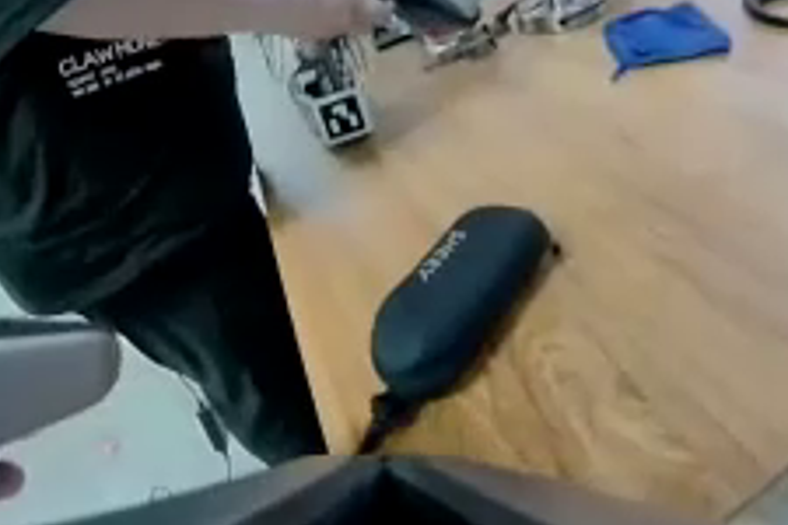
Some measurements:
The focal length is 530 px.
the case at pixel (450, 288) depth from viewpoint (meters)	0.331
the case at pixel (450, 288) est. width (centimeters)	7.2
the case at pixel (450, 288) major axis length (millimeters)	171
